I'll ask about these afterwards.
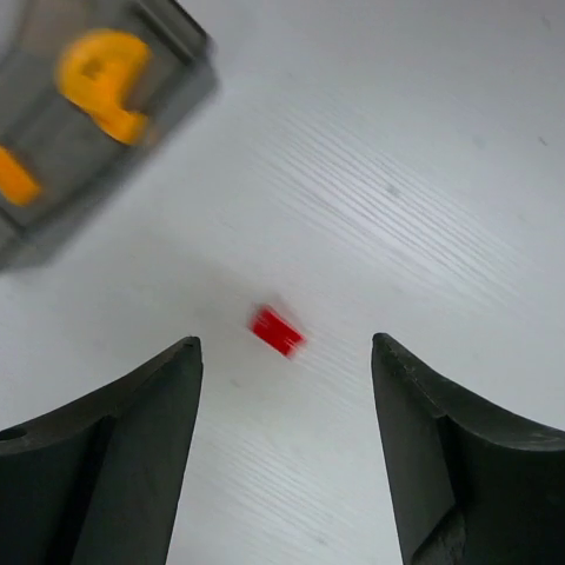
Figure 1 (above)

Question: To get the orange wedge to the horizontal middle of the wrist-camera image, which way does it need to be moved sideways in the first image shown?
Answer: right

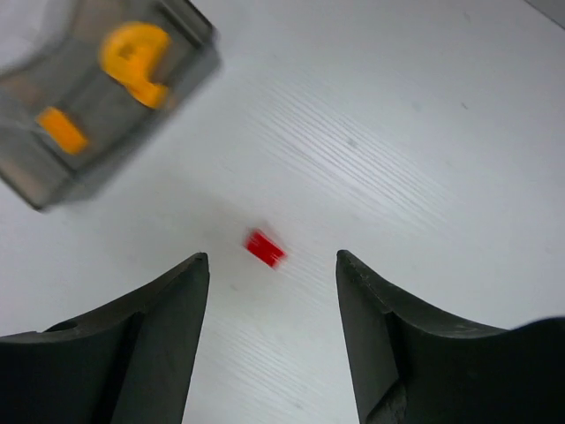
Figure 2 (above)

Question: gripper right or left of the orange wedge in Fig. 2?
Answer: right

